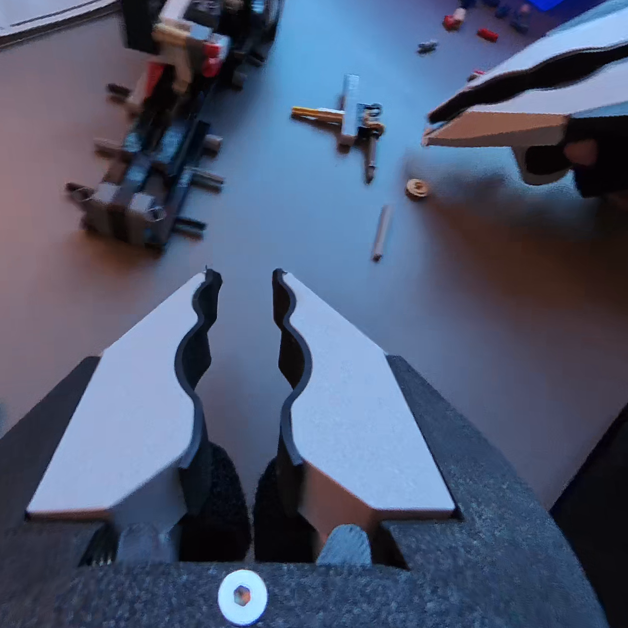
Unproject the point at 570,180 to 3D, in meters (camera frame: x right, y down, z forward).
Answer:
(0.163, -0.087, 0.297)

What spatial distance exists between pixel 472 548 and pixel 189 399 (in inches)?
2.14

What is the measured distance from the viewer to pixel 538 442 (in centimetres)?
20.8

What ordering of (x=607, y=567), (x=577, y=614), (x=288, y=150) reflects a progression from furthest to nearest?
1. (x=288, y=150)
2. (x=607, y=567)
3. (x=577, y=614)

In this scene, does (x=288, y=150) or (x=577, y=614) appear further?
(x=288, y=150)

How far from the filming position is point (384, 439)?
78 mm

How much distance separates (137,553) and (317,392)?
0.148ft

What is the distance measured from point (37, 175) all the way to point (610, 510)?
30.6 cm

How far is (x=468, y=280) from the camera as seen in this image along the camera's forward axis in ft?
0.776

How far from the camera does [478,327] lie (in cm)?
22.5

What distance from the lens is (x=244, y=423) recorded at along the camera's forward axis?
0.166 metres

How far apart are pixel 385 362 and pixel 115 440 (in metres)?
0.062

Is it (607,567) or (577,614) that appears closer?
(577,614)

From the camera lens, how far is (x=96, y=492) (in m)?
0.060

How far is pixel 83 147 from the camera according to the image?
0.196m

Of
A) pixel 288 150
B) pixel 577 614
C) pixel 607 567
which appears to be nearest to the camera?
pixel 577 614

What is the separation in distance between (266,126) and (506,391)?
0.195 m

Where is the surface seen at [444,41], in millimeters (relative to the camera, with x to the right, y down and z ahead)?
(94, -205, 328)

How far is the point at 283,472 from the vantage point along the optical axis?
0.265ft

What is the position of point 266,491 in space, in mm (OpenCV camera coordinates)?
(-21, 72, 158)

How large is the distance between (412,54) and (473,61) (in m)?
0.050

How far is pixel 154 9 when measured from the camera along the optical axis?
0.573 ft
